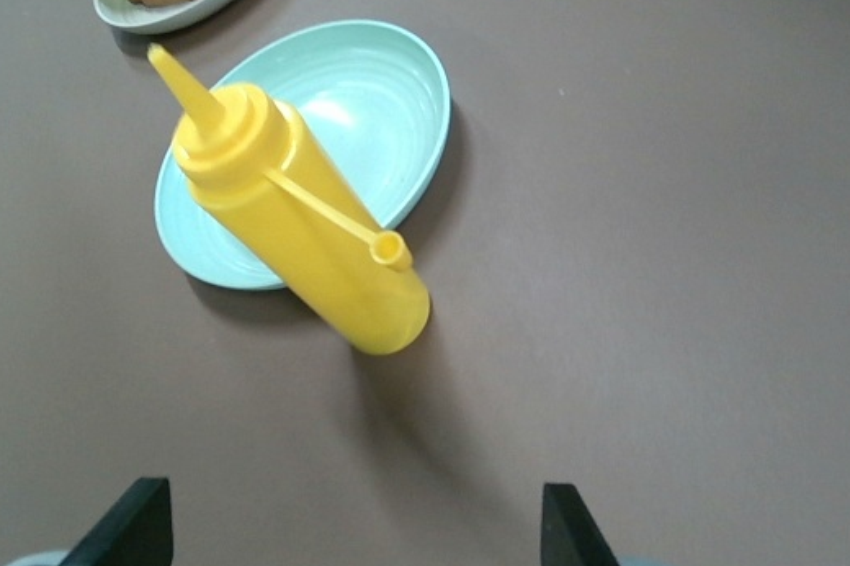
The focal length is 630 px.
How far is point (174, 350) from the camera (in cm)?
37.2
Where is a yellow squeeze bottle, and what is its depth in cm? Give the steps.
Pixel: (260, 174)
Endpoints: (240, 238), (321, 150)
Span in the image = sqrt((321 - 240)^2 + (238 - 150)^2) = 120 px
Physical span ≈ 4.2 cm
Depth = focal length * physical span / span in the image = 630 * 4.2 / 120 = 22.1 cm
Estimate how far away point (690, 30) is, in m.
0.35
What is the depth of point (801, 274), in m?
0.27
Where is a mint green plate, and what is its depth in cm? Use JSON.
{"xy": [365, 82], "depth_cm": 40.7}
